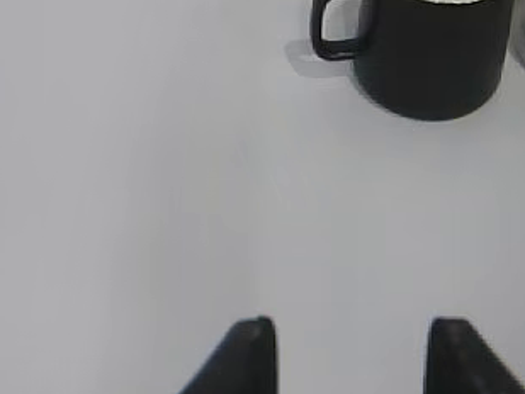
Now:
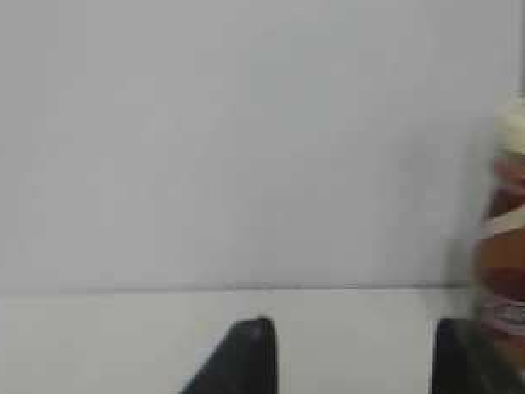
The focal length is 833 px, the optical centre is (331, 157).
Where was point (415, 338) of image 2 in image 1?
out of view
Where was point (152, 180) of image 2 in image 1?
out of view
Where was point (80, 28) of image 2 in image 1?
out of view
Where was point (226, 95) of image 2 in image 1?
out of view
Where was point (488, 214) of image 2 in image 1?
out of view
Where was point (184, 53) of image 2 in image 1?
out of view
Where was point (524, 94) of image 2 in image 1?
out of view
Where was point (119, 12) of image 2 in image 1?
out of view
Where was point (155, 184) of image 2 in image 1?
out of view
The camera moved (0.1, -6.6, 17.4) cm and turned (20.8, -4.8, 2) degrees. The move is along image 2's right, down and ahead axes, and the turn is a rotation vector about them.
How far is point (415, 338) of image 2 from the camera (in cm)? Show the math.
Match in image 1: out of view, so can't triangulate
Estimated depth ≈ 49.7 cm
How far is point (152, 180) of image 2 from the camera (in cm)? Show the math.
Match in image 1: out of view, so can't triangulate
Estimated depth ≈ 51.3 cm
